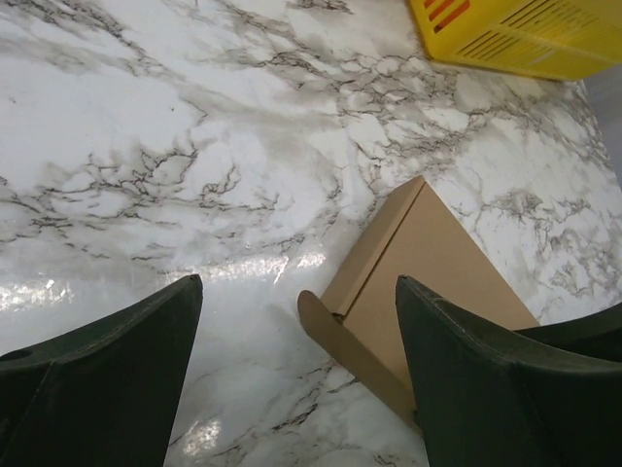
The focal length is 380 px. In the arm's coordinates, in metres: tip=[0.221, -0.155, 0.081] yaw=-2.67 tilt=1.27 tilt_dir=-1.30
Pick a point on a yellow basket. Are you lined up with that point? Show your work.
Yellow basket: pixel (558, 39)
Spot straight below the gripper: (229, 310)
Error right in the image ≈ 0.314 m
Error up in the image ≈ 0.303 m
Image right, in the arm's axes = (cos(yaw), sin(yaw)) = (cos(-2.67), sin(-2.67)) = (-0.891, -0.454)
Image up, in the arm's axes = (-sin(yaw), cos(yaw)) = (0.454, -0.891)
Move = error right · image right + error up · image up = 0.314 · (-0.891, -0.454) + 0.303 · (0.454, -0.891) = (-0.142, -0.413) m
Target = tip + move = (0.221, -0.155) + (-0.142, -0.413) = (0.079, -0.568) m
Length of the move = √((-0.142)² + (-0.413)²) = 0.437 m
Lined up (within 0.02 m)? 0.437 ≥ 0.02, so no
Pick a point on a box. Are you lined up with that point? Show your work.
Box: pixel (415, 238)
Spot straight below the gripper: (229, 310)
Error right in the image ≈ 0.116 m
Error up in the image ≈ 0.054 m
Image right, in the arm's axes = (cos(yaw), sin(yaw)) = (cos(-2.67), sin(-2.67)) = (-0.891, -0.454)
Image up, in the arm's axes = (-sin(yaw), cos(yaw)) = (0.454, -0.891)
Move = error right · image right + error up · image up = 0.116 · (-0.891, -0.454) + 0.054 · (0.454, -0.891) = (-0.079, -0.101) m
Target = tip + move = (0.221, -0.155) + (-0.079, -0.101) = (0.142, -0.256) m
Length of the move = √((-0.079)² + (-0.101)²) = 0.128 m
Lined up (within 0.02 m)? 0.128 ≥ 0.02, so no
